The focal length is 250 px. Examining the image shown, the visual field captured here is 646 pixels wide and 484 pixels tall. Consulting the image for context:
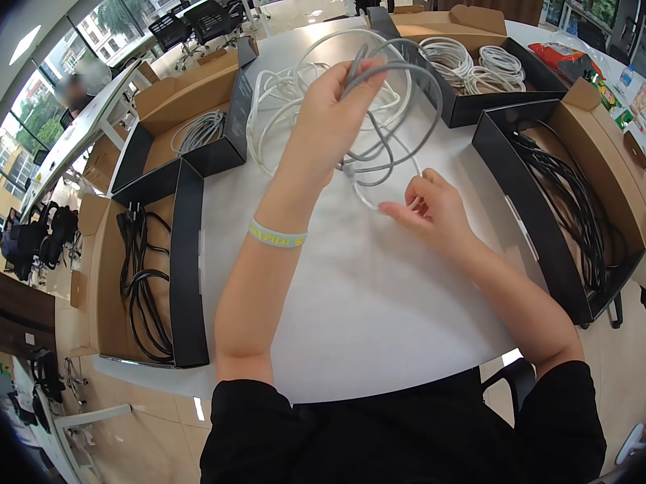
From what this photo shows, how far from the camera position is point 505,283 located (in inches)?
8.65

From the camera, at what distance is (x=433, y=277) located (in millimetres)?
296

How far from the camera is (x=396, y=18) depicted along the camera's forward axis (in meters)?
0.478

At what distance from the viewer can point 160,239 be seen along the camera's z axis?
39.3 centimetres

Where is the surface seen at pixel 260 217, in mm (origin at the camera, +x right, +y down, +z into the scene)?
(-49, -19, 190)

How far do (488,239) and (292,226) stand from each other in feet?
0.904

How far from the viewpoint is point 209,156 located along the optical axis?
440 millimetres

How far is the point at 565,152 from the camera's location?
26.7 centimetres

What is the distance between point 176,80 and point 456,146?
33.39 inches

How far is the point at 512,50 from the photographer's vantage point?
1.087 ft

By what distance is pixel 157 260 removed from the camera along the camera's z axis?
0.380 meters

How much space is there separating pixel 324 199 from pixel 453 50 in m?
0.438

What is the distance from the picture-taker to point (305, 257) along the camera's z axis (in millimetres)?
338

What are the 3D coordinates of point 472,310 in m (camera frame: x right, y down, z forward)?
(0.189, 0.092, 0.268)

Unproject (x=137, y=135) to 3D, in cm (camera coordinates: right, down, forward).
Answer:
(-48.8, -26.2, 46.6)
